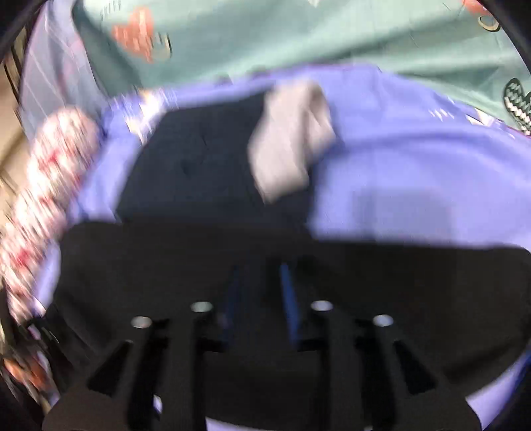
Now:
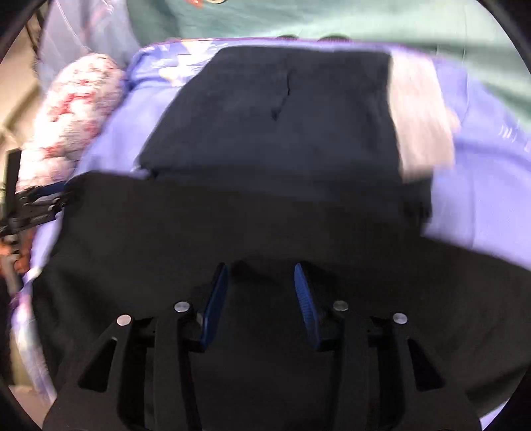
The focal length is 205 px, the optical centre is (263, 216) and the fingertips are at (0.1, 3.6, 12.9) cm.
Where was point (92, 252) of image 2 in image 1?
[88, 286]
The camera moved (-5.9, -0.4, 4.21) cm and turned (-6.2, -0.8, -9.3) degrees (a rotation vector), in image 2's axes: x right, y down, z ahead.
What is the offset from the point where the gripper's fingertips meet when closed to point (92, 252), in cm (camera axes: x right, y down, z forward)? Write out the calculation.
In image 1: (88, 286)
Lens distortion: too large to triangulate
Depth: about 17.5 cm
Right of the camera: about -20.1 cm
Down from the camera: about 4.2 cm
From the fingertips = (right, down, depth) - fingertips = (-20.1, 4.2, 17.5) - (0.1, 3.6, 12.9) = (-20.2, 0.6, 4.6) cm
Between the fingers? no
